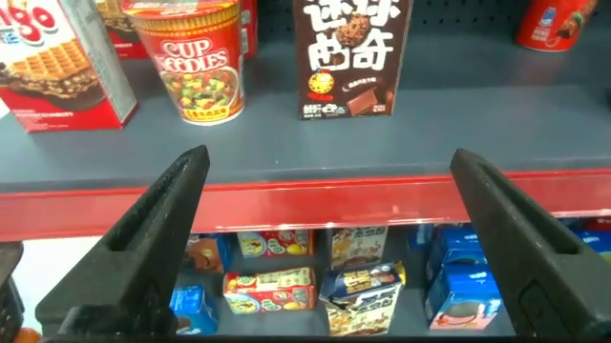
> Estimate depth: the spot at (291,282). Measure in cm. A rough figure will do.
The depth is 54 centimeters.
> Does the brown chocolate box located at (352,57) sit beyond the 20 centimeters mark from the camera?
Yes
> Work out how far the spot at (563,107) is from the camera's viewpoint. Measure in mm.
Close to 314 millimeters.
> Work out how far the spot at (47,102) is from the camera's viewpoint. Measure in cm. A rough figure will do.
28 centimeters or so.
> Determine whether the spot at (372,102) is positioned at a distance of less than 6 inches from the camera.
No
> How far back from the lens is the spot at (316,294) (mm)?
Depth: 553 millimeters.
